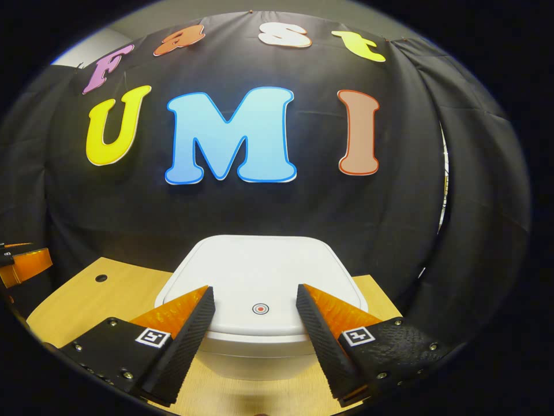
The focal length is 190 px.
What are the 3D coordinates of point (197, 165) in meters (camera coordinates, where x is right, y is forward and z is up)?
(-0.197, 0.420, 0.123)

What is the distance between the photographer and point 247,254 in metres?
0.236

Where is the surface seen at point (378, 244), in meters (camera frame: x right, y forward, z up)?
(0.360, 0.560, -0.137)

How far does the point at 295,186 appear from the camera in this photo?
466 mm

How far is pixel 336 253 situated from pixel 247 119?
50.8cm

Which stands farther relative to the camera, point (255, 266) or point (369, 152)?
point (369, 152)

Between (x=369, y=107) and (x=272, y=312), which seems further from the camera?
(x=369, y=107)

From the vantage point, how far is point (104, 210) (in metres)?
0.425

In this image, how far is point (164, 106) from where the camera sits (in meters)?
0.369

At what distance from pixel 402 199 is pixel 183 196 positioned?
26.64 inches

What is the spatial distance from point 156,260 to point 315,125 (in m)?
0.681

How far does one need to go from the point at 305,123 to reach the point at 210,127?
0.239 metres

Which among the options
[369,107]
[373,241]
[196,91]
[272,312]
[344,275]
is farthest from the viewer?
[373,241]

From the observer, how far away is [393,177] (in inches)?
19.69

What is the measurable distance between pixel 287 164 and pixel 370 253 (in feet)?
1.474

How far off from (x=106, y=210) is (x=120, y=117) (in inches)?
14.49

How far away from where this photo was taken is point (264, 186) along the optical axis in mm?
457

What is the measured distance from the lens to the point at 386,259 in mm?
564

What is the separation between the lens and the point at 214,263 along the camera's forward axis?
0.684 feet

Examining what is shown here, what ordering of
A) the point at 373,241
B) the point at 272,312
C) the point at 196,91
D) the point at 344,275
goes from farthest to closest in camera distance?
the point at 373,241 → the point at 196,91 → the point at 344,275 → the point at 272,312

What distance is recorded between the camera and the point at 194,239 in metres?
0.485

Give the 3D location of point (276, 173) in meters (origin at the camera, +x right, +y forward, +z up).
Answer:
(0.000, 0.439, 0.096)

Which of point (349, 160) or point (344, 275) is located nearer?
point (344, 275)
